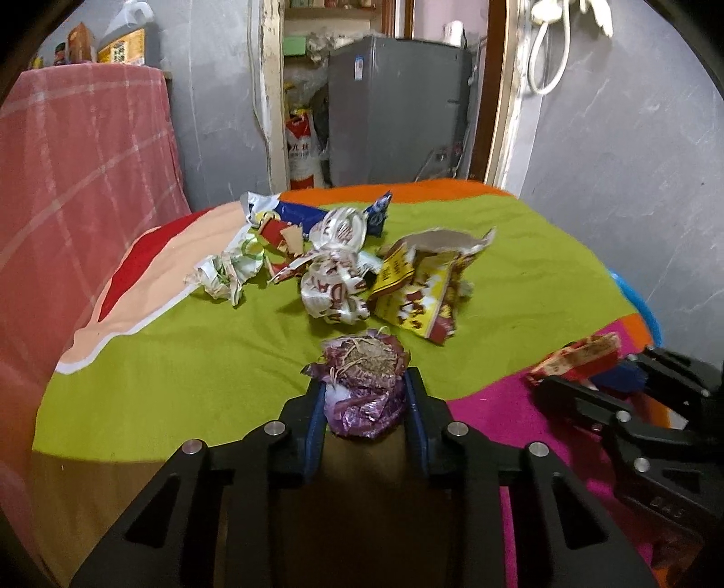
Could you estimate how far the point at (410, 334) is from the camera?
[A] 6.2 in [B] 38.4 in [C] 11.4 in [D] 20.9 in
A
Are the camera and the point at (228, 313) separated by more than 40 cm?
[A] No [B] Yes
A
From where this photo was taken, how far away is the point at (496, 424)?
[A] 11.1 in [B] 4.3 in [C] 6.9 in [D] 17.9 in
B
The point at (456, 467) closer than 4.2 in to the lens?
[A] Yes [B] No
A
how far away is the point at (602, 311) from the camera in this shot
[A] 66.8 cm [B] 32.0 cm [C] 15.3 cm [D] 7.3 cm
C
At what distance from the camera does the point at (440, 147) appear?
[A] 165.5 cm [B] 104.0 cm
B
